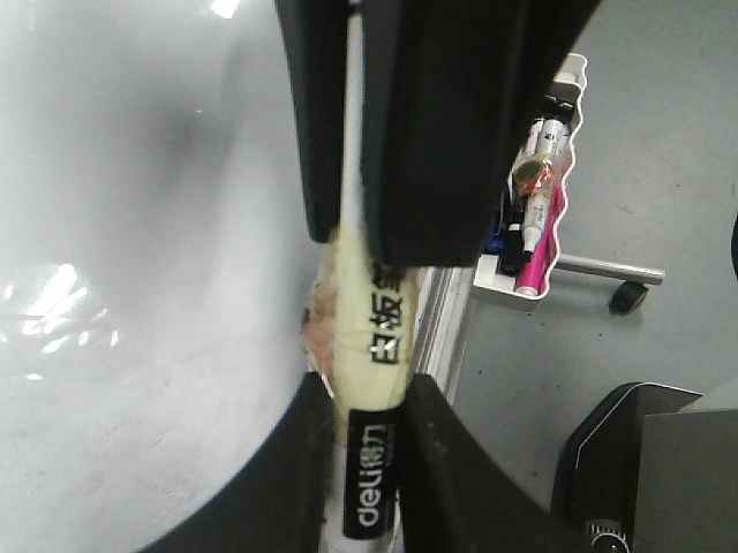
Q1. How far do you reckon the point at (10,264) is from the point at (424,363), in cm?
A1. ~15.3 cm.

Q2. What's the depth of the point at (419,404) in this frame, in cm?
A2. ~9.8 cm.

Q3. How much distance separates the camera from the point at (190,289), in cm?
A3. ~18.0 cm.

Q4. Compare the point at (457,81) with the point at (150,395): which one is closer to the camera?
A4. The point at (457,81).

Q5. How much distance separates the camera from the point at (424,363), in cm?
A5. ~23.8 cm.

